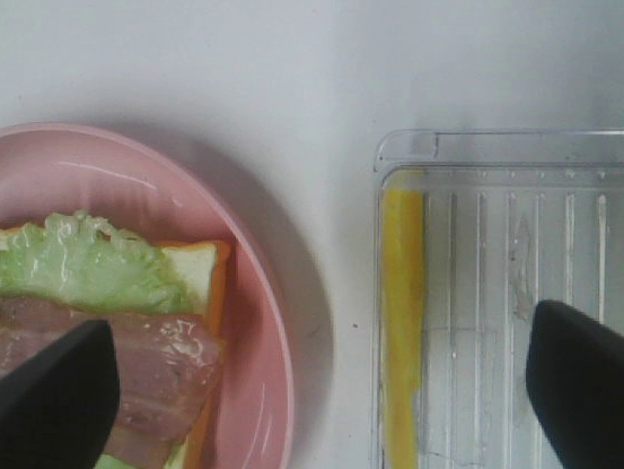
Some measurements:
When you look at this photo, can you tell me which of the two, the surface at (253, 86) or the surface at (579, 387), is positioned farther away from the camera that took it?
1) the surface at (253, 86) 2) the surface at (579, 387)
1) the surface at (253, 86)
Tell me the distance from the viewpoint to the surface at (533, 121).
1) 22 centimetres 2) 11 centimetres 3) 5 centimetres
1) 22 centimetres
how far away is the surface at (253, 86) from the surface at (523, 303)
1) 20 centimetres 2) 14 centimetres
2) 14 centimetres
